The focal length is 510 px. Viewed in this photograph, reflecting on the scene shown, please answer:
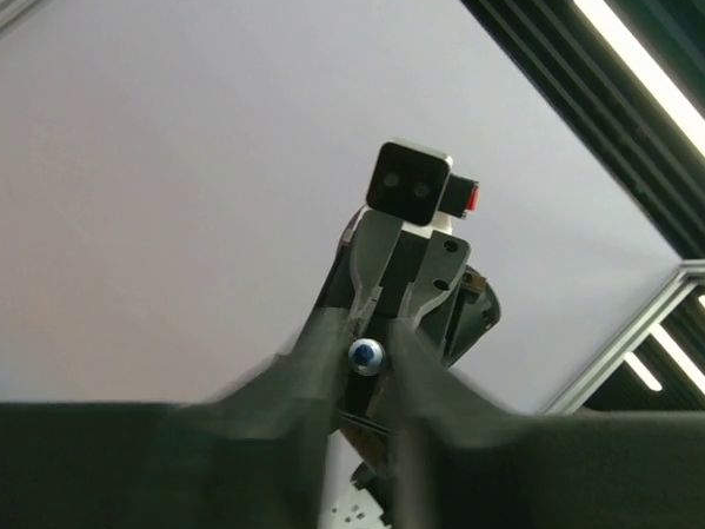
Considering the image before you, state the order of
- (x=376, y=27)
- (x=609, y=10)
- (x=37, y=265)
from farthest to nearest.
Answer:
(x=609, y=10) > (x=376, y=27) > (x=37, y=265)

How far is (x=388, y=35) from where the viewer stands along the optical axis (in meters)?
0.823

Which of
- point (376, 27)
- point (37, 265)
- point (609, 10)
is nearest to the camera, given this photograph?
point (37, 265)

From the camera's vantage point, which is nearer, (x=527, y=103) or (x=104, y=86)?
(x=104, y=86)

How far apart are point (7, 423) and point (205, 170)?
79.7 cm

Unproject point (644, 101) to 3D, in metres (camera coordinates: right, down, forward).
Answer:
(1.142, -0.635, 1.936)

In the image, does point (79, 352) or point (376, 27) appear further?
point (376, 27)

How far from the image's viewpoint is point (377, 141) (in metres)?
0.815

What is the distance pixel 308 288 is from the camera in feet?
2.616

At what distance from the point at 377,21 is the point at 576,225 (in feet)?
1.534

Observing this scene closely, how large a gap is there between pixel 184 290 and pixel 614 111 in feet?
6.552

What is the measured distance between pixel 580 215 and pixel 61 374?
0.849 metres

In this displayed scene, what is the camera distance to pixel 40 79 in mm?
770

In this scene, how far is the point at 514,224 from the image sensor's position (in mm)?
825

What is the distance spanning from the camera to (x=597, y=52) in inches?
77.75

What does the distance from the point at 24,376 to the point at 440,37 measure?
831 mm

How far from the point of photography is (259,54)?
80.3 centimetres

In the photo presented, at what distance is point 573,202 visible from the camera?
832 mm

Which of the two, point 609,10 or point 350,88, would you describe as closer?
point 350,88

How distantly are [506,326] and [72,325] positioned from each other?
665 mm

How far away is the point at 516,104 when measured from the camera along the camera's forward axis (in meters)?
0.835

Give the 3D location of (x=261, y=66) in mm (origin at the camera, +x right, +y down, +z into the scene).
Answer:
(-142, -312, 802)

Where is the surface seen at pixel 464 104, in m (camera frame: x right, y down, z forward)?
(0.185, -0.263, 0.829)
